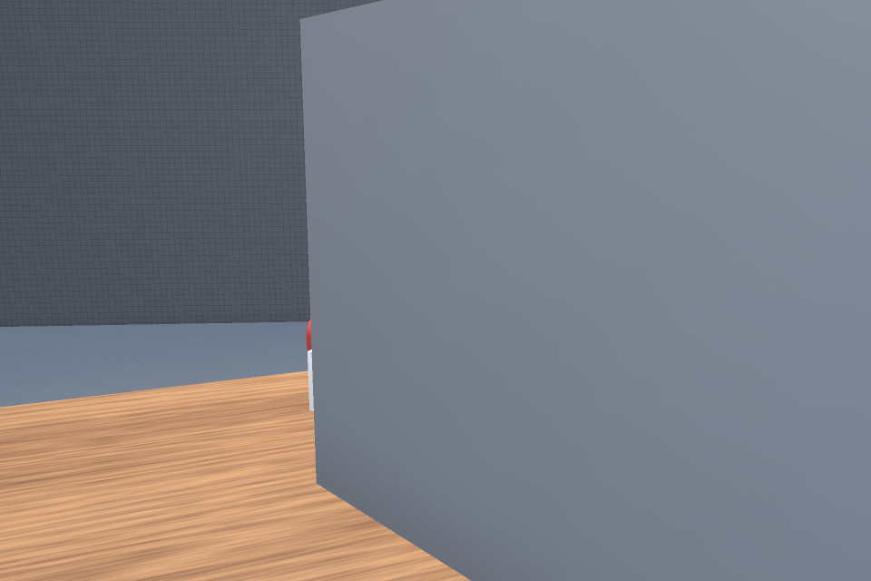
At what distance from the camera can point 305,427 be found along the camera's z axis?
17.80 inches

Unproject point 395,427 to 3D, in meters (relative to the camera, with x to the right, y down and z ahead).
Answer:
(-0.017, 0.058, 0.320)

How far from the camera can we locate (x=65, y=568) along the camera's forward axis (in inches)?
11.95

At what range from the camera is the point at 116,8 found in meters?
3.283

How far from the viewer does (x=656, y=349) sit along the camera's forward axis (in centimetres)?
21.7

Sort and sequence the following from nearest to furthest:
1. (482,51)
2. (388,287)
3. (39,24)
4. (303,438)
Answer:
(482,51)
(388,287)
(303,438)
(39,24)

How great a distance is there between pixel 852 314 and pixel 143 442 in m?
0.373

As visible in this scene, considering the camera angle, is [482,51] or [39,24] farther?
[39,24]

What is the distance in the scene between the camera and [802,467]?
189 millimetres

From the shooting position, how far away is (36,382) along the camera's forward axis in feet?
8.898

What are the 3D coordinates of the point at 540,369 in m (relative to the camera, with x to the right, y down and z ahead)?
(0.035, 0.026, 0.252)

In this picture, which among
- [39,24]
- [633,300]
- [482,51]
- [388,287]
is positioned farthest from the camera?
[39,24]

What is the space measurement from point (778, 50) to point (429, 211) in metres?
0.137

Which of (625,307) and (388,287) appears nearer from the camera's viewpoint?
(625,307)

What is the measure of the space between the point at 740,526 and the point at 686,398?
3.6 cm

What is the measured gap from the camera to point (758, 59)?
0.184m

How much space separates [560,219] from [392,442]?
135mm

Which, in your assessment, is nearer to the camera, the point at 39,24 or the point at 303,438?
the point at 303,438

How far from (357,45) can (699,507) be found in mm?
212

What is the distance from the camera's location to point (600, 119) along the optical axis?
221 mm

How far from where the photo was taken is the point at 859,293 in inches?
6.83

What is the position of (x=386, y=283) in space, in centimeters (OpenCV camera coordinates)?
(-2.0, -0.3, 31.2)

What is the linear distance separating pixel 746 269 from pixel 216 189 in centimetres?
346.9
